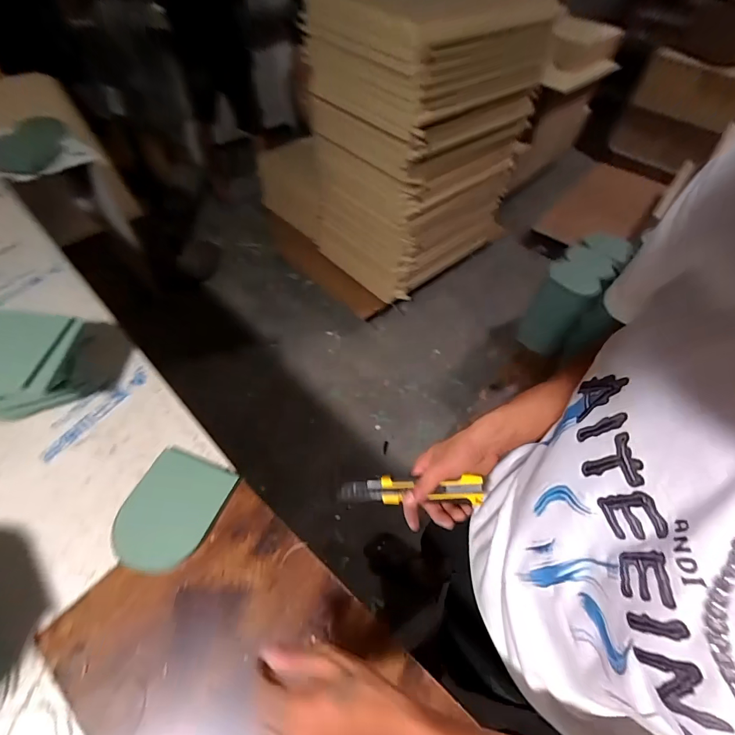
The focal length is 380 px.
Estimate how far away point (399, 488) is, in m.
0.467
